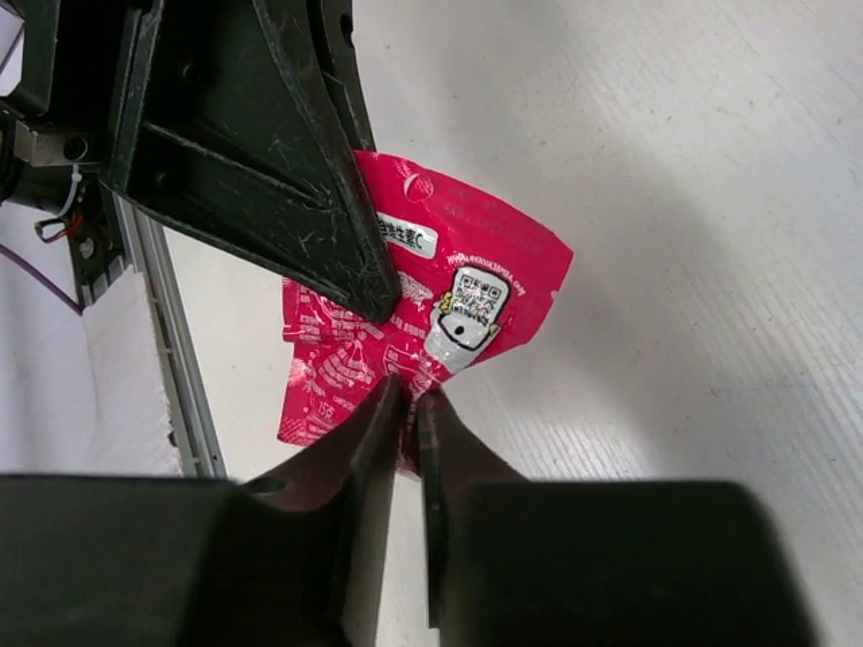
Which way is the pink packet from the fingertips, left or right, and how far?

right: 19 mm

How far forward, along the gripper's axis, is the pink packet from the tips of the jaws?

about 17 mm

